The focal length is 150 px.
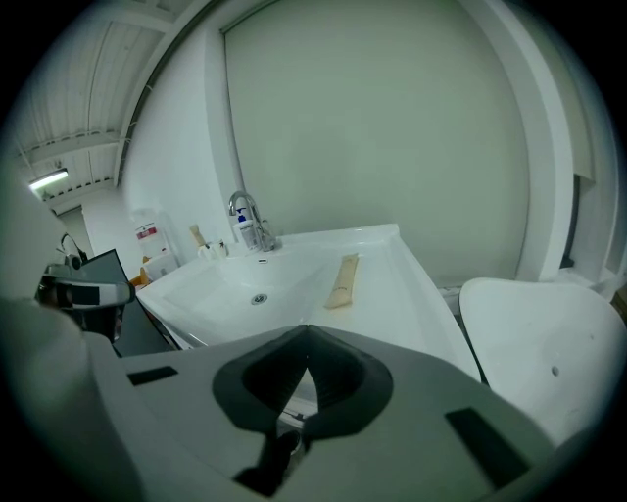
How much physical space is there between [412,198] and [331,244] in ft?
1.297

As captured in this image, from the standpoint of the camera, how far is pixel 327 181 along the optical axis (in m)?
0.618

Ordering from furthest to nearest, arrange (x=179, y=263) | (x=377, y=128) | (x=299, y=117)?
(x=179, y=263)
(x=299, y=117)
(x=377, y=128)

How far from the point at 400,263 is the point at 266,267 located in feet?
1.534

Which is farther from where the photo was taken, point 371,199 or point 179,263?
point 179,263

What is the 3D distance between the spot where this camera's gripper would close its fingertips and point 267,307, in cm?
43.7

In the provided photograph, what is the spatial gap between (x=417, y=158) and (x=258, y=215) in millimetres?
679

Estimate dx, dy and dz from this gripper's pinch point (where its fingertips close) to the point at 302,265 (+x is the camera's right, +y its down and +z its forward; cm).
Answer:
(-3.3, -0.2, 42.0)

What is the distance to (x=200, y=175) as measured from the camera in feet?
2.120

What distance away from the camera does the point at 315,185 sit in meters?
0.642

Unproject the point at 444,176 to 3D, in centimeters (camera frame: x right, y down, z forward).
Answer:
(53.1, -30.1, 44.7)

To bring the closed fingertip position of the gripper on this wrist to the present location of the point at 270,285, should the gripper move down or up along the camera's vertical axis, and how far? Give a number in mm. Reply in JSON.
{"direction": "down", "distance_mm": 89}

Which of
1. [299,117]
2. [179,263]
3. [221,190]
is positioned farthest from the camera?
[179,263]

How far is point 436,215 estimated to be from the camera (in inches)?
20.28

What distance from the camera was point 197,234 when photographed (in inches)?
25.60

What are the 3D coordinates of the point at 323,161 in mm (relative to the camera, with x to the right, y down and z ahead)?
(45, -392, 587)

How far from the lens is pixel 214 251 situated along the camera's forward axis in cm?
67.3

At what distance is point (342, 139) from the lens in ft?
1.730

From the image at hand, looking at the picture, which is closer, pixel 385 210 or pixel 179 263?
pixel 385 210

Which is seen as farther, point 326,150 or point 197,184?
point 197,184

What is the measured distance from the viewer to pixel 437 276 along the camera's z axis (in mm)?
602

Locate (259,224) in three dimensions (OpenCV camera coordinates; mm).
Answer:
(-216, -108, 564)

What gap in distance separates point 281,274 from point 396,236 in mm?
436

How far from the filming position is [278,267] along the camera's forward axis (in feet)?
1.834

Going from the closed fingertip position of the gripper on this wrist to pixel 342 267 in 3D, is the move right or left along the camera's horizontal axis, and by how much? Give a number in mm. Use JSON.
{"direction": "right", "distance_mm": 82}

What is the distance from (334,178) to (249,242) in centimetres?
45.6

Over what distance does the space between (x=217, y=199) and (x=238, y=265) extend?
36.7 cm
